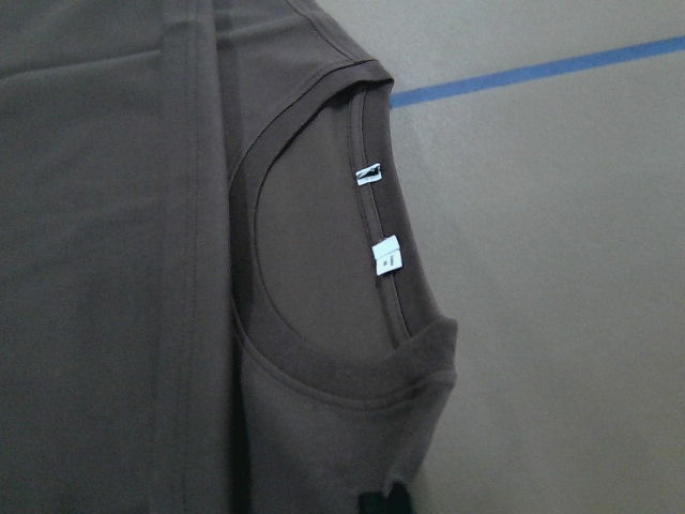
In the actual world, point 198,443 is how far from point 497,132?
22.3 centimetres.
In the actual world, point 648,451 is how far from point 648,456?
0.2 centimetres.
In the actual world, point 345,201 is how far from point 337,97?
6.9 centimetres.
Judge whether point 497,132 lies more than 41 centimetres away from the camera. True or false?
False.
What is the depth value of point 648,456?
21.4 centimetres.
Determine whether point 198,443 is positioned farther from the camera than point 345,201. True or false?
False.
Is point 5,341 farther from the camera than point 337,97, or is it the other way around?
Point 337,97.
